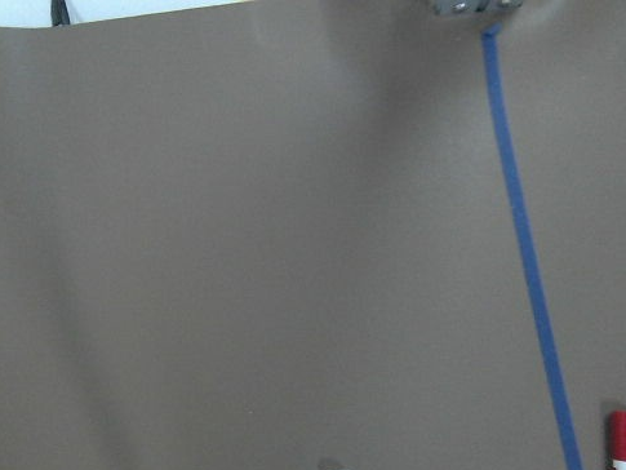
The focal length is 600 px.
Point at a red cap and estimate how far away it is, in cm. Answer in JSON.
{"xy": [624, 420], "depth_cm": 38.3}
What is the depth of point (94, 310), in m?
0.399
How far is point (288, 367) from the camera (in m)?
0.396
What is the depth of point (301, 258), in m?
0.403
